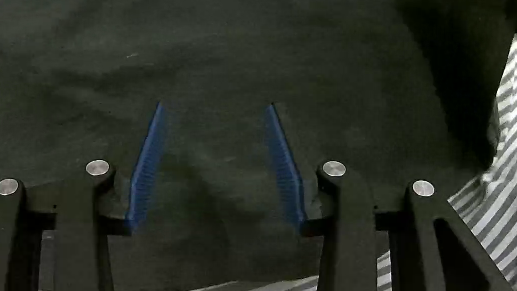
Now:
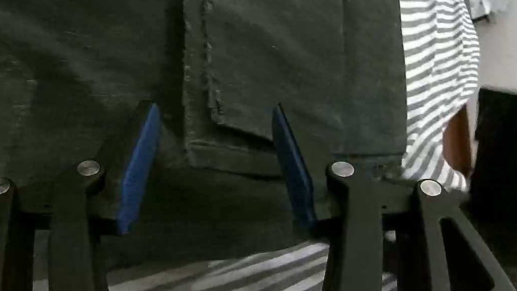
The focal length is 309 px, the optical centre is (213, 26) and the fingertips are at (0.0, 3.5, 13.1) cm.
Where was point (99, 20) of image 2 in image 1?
[167, 88]
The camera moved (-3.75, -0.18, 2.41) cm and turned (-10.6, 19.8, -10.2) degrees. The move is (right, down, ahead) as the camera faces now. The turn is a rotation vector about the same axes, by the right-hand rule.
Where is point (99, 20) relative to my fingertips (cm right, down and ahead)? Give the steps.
In image 1: (167, 88)
Lens distortion: small
With the camera's turn undone = (167, 88) rotated by (10.6, -19.8, 10.2) degrees = (43, 13)
Shift in x = 43 - 99 = -56 px
Pixels from centre = 43 - 213 = -170 px
Depth = (focal length * move right - pixels from centre * move ahead) / shift = (309 * (-3.75) - (-170) * 2.41) / (-56) = (-1158.75 - (-409.7)) / (-56) = -749.05 / (-56) = 13.4 cm
Right of the camera ≈ -5.2 cm
Down from the camera ≈ -0.3 cm
Offset = (right, down, depth) - fingertips = (-5.2, -0.3, 13.4) - (0.0, 3.5, 13.1) = (-5.2, -3.8, 0.3) cm
Between the fingers? no
